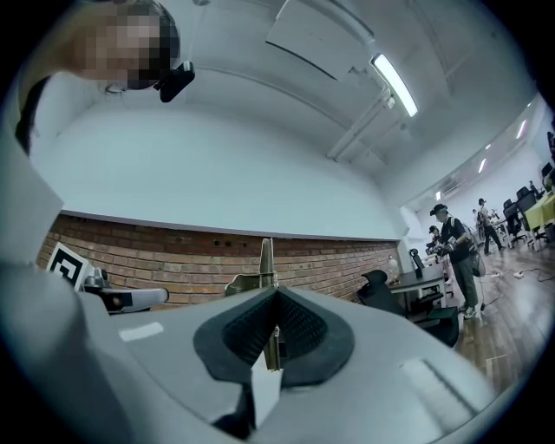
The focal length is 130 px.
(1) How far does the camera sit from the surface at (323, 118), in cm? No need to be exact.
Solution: 165 centimeters.
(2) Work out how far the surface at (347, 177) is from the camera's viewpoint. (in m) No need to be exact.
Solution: 1.92 meters.
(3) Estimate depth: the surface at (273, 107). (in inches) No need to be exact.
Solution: 59 inches.
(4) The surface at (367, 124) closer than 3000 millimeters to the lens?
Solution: Yep.
